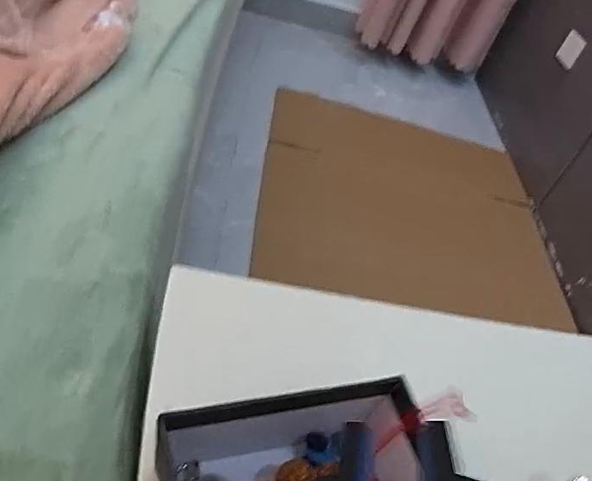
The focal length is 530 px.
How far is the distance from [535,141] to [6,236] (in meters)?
1.313

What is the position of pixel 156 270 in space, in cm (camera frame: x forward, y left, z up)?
(32.0, 8.7, -1.7)

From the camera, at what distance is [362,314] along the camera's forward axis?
0.308 meters

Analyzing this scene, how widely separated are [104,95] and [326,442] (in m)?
0.320

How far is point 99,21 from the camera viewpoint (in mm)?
435

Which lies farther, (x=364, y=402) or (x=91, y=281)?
(x=91, y=281)

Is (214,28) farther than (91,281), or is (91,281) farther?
(214,28)

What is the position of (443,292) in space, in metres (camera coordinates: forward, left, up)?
(0.967, -0.277, -0.098)

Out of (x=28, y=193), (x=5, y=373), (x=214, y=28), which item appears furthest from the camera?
(x=214, y=28)

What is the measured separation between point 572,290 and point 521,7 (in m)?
0.978

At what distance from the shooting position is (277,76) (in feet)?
4.471

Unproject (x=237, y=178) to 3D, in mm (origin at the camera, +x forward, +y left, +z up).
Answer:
(1045, 118, 123)

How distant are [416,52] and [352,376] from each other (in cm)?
146.5

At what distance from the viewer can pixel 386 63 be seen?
1595mm

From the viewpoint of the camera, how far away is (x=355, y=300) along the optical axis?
313mm

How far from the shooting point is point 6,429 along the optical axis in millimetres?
209

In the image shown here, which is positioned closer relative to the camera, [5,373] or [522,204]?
[5,373]

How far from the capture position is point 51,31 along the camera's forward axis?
0.411m

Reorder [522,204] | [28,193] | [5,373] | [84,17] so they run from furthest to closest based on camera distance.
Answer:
[522,204] > [84,17] > [28,193] > [5,373]

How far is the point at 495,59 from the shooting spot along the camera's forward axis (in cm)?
158.4

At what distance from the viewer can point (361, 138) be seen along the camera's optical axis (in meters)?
1.257

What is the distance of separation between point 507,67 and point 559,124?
0.396m

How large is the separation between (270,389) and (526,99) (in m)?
1.373
